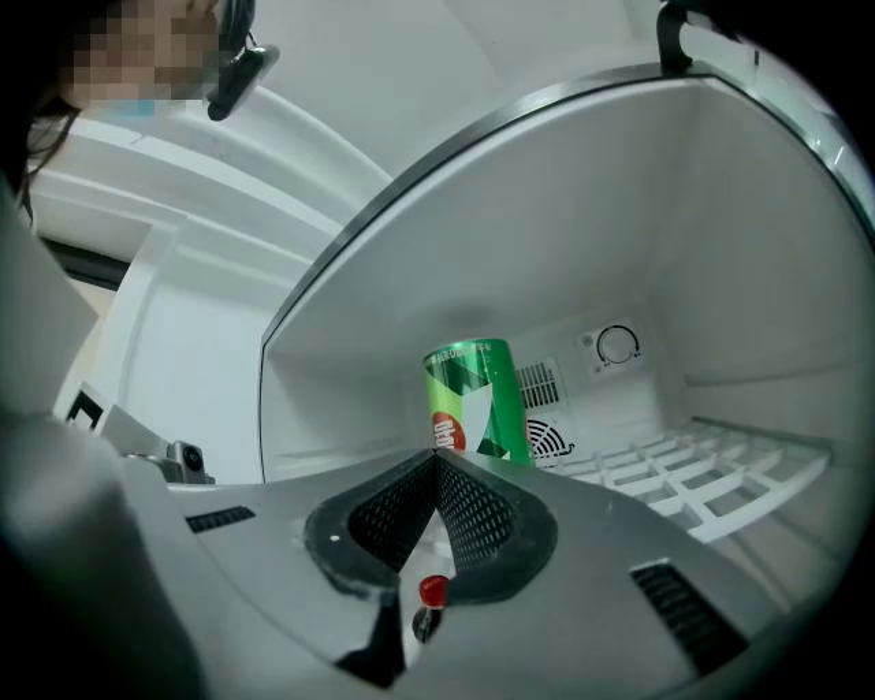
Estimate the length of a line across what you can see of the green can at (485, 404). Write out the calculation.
True size ~ 5.7 cm
Endpoints: (431, 414), (522, 399)
Size in the image = sqrt((522 - 431)**2 + (414 - 399)**2) = 92 px
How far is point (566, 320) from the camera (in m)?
0.206
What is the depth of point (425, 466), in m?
0.094
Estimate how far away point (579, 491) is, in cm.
5.7
